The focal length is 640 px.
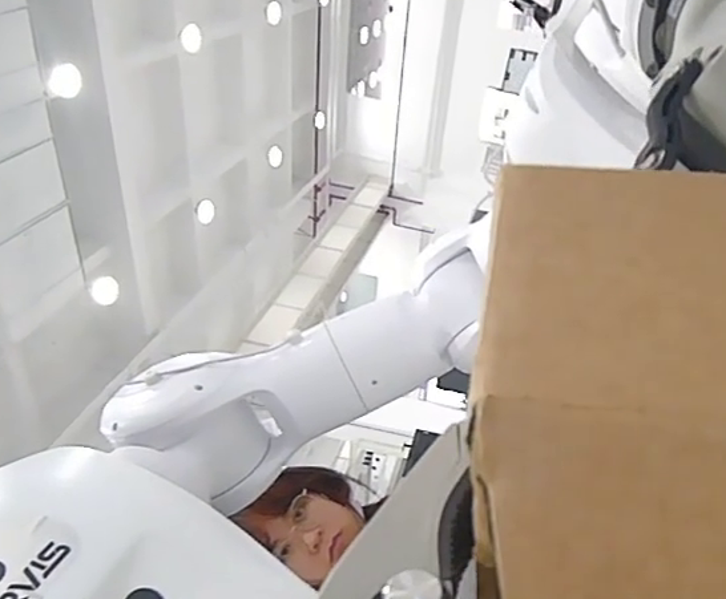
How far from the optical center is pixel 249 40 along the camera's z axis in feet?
21.21

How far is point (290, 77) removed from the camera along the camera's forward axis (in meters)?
7.00

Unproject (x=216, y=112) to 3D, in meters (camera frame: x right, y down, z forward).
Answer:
(-1.238, -1.585, 6.222)

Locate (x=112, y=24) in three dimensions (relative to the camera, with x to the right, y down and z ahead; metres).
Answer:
(-1.694, -1.867, 5.150)

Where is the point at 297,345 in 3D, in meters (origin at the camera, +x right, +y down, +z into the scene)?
(-0.058, 0.041, 0.582)

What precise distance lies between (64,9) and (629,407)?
5496 mm

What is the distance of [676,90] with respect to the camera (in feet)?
0.58

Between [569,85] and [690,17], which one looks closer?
[690,17]

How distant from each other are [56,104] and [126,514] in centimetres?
518.4

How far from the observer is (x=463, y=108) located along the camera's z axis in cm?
676.4

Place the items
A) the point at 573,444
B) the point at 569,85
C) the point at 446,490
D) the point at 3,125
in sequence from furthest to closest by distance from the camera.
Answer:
the point at 3,125
the point at 569,85
the point at 446,490
the point at 573,444

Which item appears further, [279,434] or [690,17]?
[279,434]

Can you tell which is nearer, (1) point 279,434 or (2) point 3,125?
(1) point 279,434

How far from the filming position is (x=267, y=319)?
671.9 centimetres

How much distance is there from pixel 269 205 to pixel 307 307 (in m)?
1.13

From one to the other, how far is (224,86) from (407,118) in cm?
183.2

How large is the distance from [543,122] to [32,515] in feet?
1.19

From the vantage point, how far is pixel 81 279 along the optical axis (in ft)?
16.87

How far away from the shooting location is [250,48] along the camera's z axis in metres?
6.51

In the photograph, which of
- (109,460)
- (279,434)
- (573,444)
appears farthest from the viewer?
(279,434)

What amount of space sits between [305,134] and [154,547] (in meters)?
7.25

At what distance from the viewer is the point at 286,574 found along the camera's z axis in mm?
424

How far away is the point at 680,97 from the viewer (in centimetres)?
17.6
